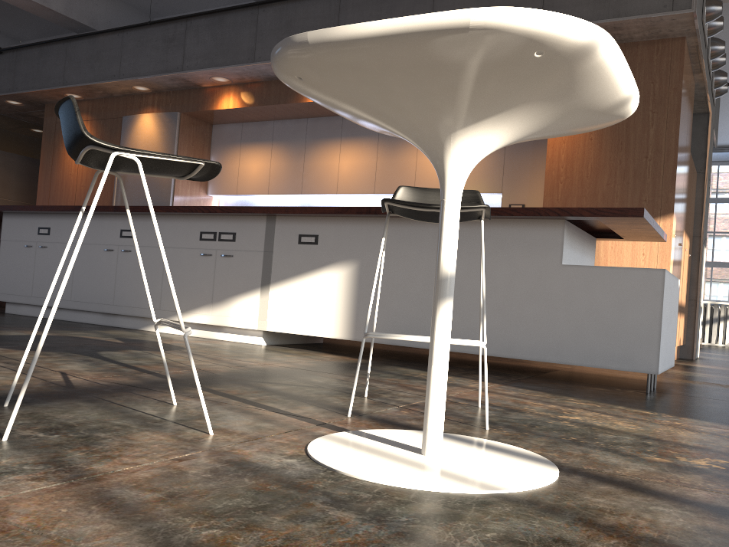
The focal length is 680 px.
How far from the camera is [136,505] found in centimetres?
117

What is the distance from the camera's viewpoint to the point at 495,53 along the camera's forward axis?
52.7 inches

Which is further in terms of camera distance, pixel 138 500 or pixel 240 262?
pixel 240 262

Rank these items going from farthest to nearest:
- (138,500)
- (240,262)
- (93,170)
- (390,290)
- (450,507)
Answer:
1. (93,170)
2. (240,262)
3. (390,290)
4. (450,507)
5. (138,500)

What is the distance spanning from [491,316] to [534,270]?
36cm

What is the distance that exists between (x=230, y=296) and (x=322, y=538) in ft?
13.0

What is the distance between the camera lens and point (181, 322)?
5.76 feet

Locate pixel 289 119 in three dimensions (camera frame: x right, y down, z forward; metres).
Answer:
(-0.90, -1.82, 8.11)

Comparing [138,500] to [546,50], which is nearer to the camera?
[138,500]

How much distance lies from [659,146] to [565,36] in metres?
4.72

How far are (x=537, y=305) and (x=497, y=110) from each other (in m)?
2.44

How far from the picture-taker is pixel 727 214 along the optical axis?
44.1 feet

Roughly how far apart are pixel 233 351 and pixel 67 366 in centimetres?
136

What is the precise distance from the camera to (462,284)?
13.3 ft

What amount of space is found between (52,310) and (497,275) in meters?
2.77

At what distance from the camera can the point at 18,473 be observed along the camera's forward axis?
131 cm

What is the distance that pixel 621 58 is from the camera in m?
1.43

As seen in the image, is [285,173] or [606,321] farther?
[285,173]

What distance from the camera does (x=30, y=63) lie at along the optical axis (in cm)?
894

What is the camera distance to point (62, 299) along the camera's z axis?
19.1 feet

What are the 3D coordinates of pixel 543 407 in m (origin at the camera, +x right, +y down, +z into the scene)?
(0.73, 0.54, 2.73)

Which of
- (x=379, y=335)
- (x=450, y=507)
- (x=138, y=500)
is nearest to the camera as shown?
(x=138, y=500)

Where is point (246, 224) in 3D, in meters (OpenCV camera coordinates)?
(-0.85, -0.35, 4.89)
